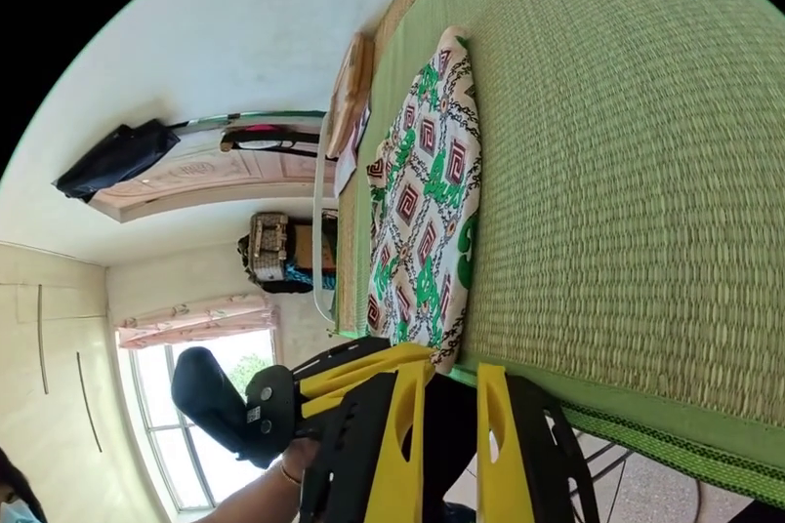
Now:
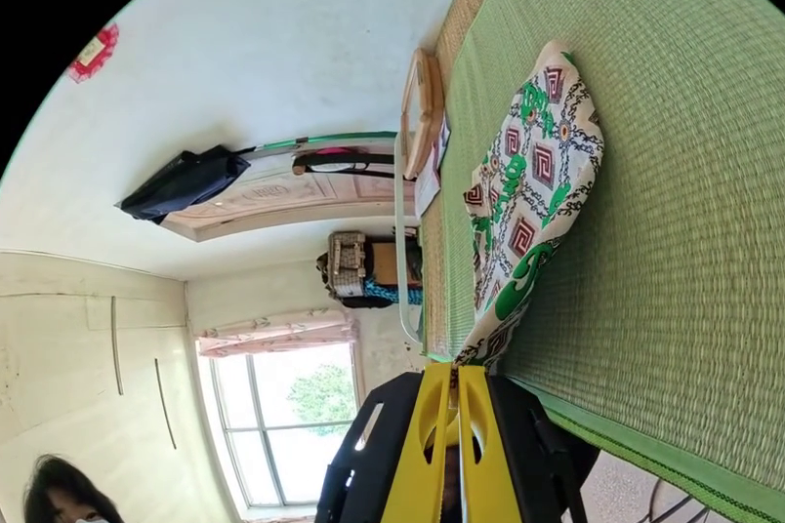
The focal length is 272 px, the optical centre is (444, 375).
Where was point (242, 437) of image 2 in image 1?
[165, 436]
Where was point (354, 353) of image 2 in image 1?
[275, 341]
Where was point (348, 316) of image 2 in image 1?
[268, 302]
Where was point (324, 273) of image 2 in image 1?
[245, 256]
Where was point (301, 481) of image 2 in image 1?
[227, 479]
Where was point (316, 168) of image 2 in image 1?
[244, 145]
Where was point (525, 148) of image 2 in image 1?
[416, 122]
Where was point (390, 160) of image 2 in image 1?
[315, 139]
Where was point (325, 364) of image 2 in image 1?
[247, 355]
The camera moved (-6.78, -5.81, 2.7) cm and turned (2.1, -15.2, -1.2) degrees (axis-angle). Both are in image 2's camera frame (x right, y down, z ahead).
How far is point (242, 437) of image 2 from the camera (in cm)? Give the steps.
Same point in image 1: (165, 436)
Lens distortion: too large to triangulate
Depth ~ 338.0 cm
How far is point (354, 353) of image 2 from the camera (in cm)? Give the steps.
Same point in image 1: (275, 341)
Lens distortion: too large to triangulate
Depth ~ 331.1 cm
